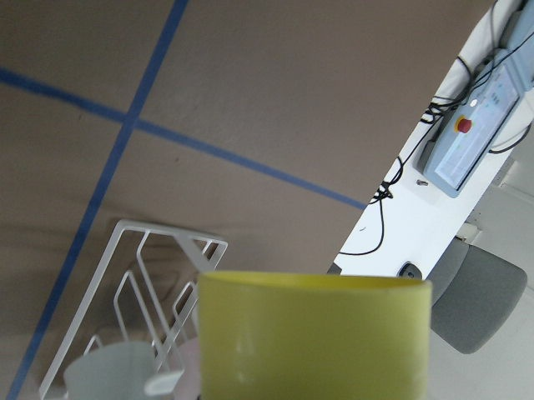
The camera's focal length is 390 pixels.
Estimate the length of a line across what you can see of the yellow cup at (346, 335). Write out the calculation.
Real size ≈ 7.5 cm
Endpoints: (199, 335), (428, 335)
Size in pixels = 428 − 199 = 229 px
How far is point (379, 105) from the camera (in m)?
0.506
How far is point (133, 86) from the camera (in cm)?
31.6
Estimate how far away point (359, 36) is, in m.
0.430
